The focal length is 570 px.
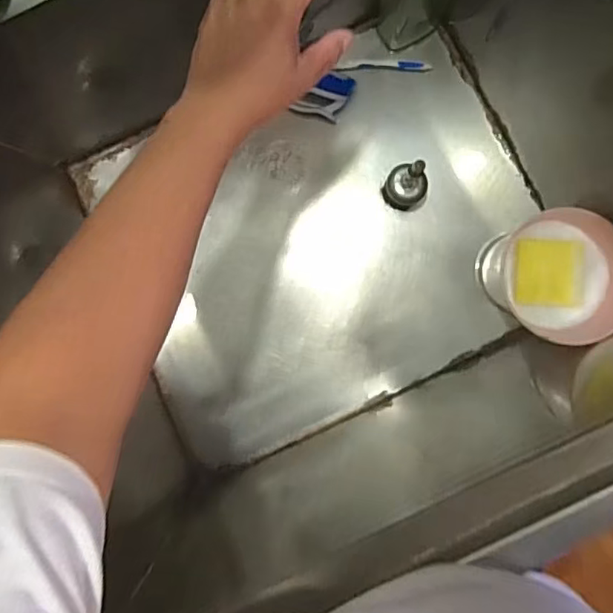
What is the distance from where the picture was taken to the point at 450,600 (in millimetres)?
416

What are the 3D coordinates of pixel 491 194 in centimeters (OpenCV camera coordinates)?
(28.0, -17.5, 84.7)

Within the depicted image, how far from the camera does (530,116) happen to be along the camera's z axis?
88.5cm

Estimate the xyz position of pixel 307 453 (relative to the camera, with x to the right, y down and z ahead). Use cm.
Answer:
(0.3, 20.3, 89.6)

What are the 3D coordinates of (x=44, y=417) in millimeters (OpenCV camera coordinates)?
(-138, 54, 320)

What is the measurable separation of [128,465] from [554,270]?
2.029ft

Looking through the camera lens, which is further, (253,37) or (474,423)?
(474,423)

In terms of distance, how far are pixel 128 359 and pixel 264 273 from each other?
1.764ft

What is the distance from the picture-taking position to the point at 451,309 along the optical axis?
33.83 inches

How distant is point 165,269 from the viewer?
363 millimetres

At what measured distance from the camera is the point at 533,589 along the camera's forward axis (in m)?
0.427

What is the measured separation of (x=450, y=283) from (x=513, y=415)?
213 mm

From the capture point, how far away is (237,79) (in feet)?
1.191

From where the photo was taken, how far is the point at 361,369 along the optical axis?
34.48 inches

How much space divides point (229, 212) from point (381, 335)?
0.965 feet

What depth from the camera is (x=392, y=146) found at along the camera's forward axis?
849 mm

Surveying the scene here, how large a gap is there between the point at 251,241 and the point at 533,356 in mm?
449

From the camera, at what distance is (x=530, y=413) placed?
883 mm

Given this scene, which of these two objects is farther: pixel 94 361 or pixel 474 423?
pixel 474 423

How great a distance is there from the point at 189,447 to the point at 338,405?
226mm

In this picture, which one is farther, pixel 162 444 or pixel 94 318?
pixel 162 444
